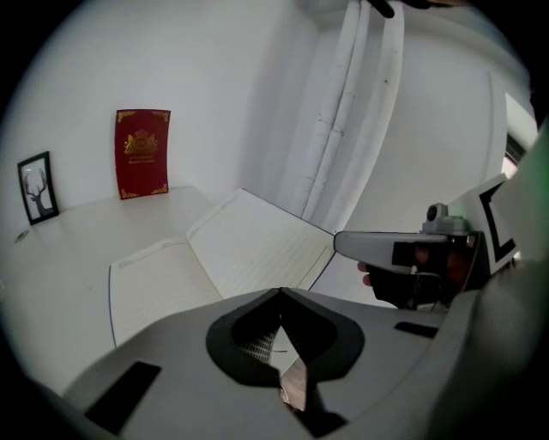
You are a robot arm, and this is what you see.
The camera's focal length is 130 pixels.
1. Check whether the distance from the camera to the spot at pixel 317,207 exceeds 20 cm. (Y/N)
Y
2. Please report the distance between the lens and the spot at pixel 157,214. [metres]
The spot at pixel 157,214 sits about 0.261 m away.
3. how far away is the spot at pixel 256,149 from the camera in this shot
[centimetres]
It's about 60.6 cm away.
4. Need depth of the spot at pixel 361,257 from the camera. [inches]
It's 4.1 in away.
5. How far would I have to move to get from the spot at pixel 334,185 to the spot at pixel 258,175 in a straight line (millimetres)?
I'd say 423 mm.
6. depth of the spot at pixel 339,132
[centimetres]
Maybe 38.1 cm.
